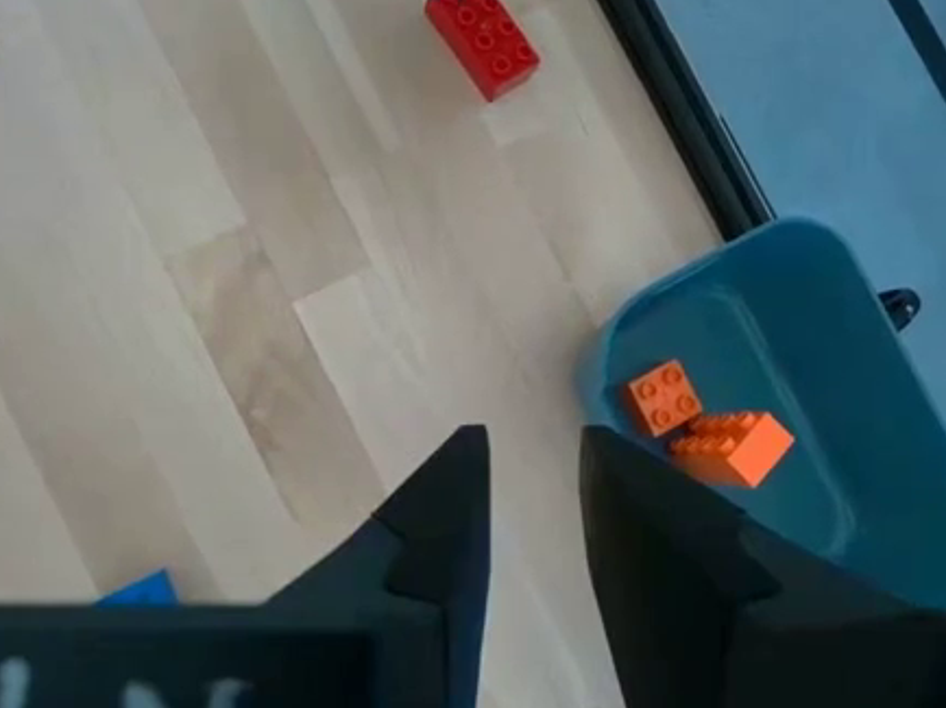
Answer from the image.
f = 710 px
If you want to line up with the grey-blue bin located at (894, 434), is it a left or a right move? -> right
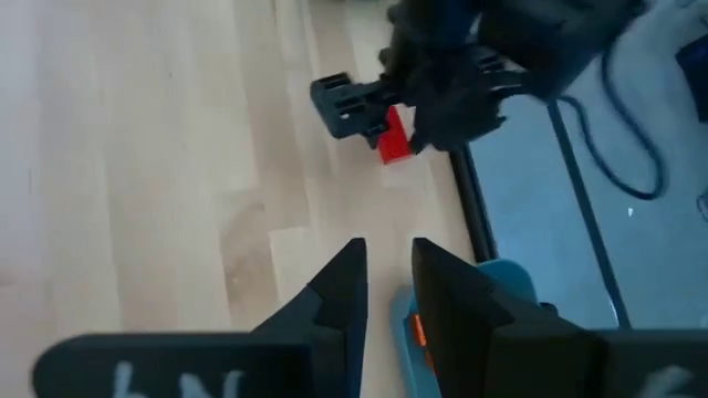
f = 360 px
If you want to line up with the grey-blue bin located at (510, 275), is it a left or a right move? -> right
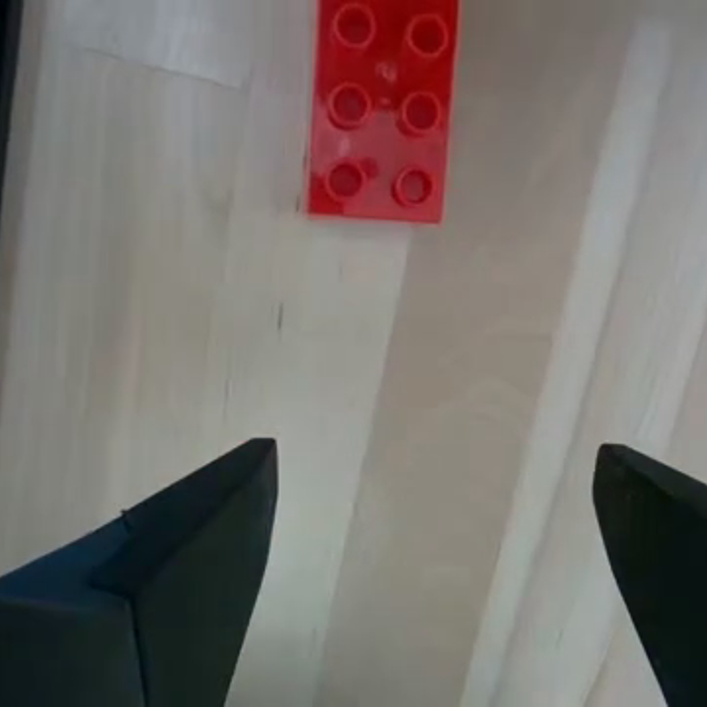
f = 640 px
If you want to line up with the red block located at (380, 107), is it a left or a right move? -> left
